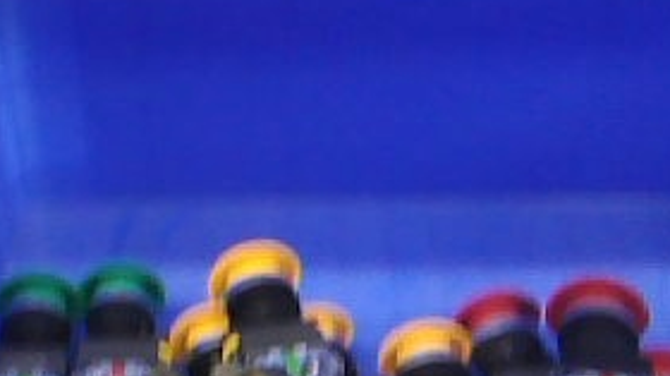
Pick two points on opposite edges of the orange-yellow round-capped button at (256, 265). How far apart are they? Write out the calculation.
True size ≈ 3.5 cm
Opposite edges: (211, 272), (299, 260)
Apparent size = √((299 − 211)² + (272 − 260)²) = 89 px
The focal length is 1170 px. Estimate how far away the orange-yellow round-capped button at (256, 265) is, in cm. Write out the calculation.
Depth = focal length × true size / apparent size = 1170 × 3.5 / 89 = 46.0 cm
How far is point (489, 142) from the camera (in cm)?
55.2
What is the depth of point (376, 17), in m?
0.510
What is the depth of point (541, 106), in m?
0.539
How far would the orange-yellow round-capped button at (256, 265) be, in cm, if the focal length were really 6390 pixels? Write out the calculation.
Depth = focal length × true size / apparent size = 6390 × 3.5 / 89 = 251.3 cm
